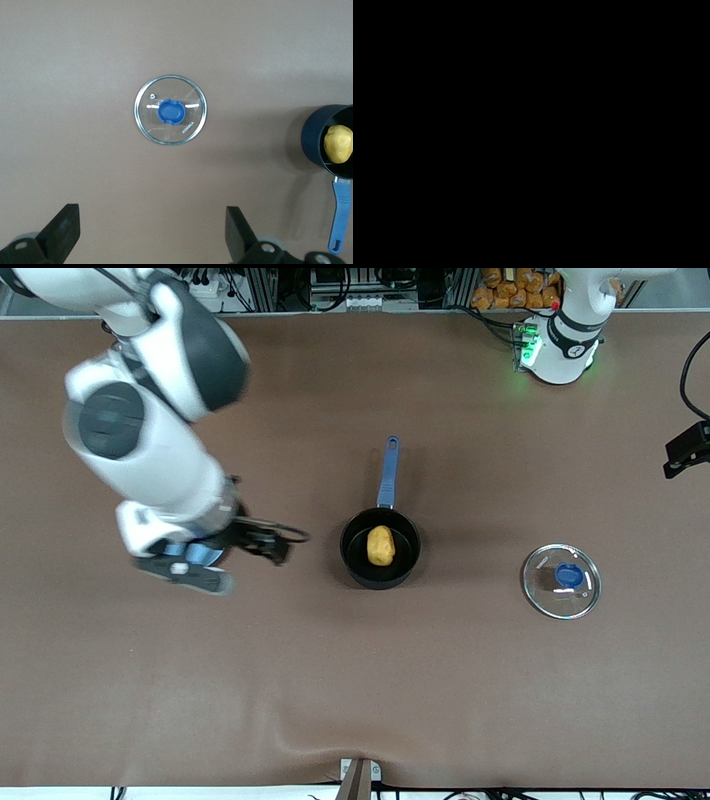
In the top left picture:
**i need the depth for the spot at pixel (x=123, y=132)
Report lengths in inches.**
24.0

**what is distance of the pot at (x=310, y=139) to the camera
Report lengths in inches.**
23.0

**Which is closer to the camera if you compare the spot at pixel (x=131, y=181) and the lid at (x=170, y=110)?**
lid at (x=170, y=110)

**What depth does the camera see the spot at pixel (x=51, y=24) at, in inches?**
22.1

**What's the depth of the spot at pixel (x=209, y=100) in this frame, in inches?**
23.9

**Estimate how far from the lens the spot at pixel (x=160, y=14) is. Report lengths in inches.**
22.5

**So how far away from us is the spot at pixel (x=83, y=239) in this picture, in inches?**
25.4

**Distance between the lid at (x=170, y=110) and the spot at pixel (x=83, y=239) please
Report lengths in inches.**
16.4

